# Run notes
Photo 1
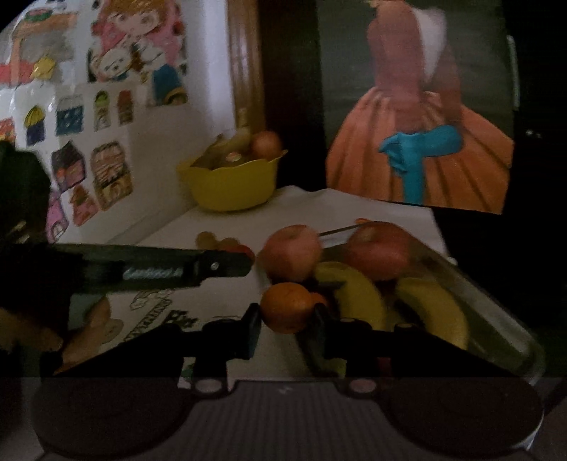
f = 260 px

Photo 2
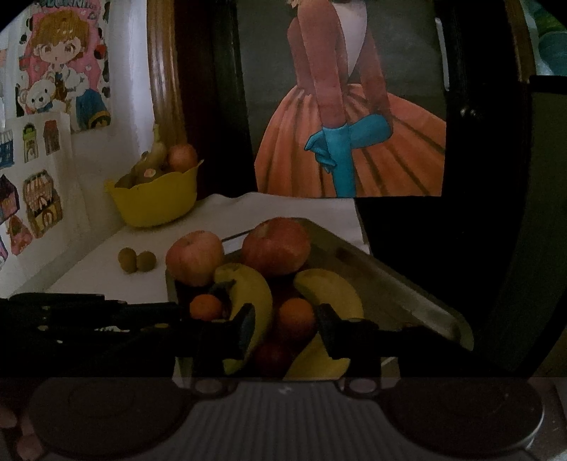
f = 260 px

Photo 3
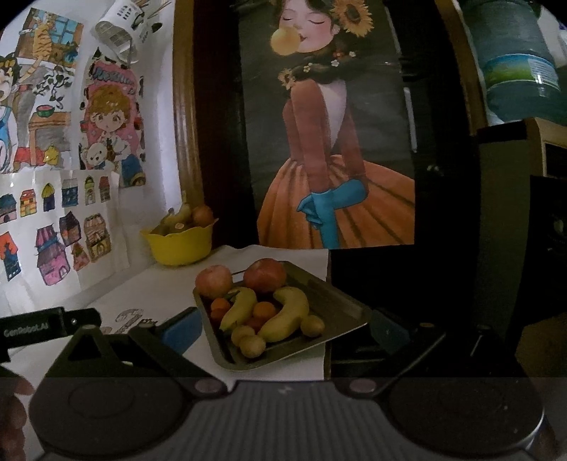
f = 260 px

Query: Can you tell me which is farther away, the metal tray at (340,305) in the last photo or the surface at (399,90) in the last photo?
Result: The surface at (399,90) in the last photo
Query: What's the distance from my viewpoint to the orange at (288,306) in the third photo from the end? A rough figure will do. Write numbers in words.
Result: Fourteen centimetres
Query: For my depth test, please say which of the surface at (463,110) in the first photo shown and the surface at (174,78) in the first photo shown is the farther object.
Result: The surface at (463,110) in the first photo shown
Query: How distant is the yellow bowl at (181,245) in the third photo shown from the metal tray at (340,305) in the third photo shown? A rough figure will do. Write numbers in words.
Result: Forty-three centimetres
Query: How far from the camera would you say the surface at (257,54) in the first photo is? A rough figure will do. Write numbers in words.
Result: Forty-eight centimetres
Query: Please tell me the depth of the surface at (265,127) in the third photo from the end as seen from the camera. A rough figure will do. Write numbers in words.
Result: Fifty-six centimetres
